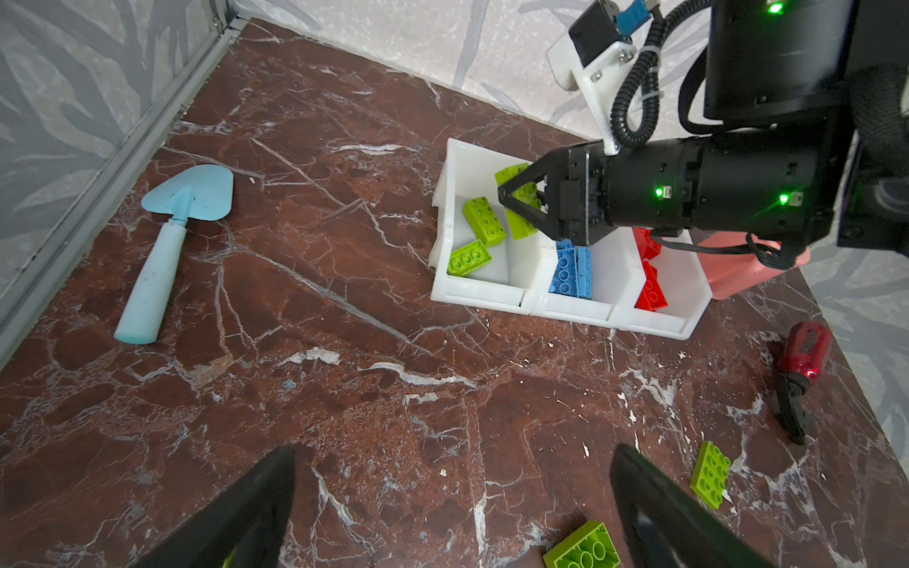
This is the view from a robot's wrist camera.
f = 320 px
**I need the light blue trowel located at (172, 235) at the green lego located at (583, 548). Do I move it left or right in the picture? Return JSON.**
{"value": "right"}

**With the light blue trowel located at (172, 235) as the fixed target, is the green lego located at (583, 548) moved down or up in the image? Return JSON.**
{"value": "up"}

